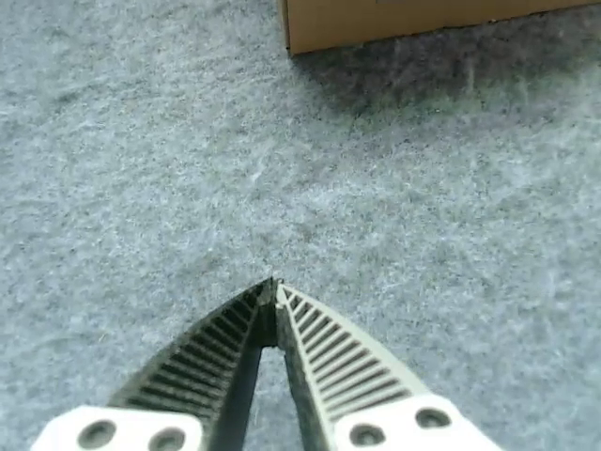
Out of the surface at (61, 161) and the surface at (500, 375), which is closer in? the surface at (500, 375)
In this image, which is closer: the surface at (382, 245) or the surface at (115, 51)? the surface at (382, 245)
How far is the surface at (57, 178) from me, looking through this camera? 169mm
How far is the surface at (243, 212) from where the picture was taken? 161mm
What's the distance from my viewpoint to the surface at (343, 234)? 157mm
how far is the surface at (382, 245) from the surface at (57, 178) in real life 130mm
how far between the surface at (343, 234) and the surface at (61, 161) 116mm
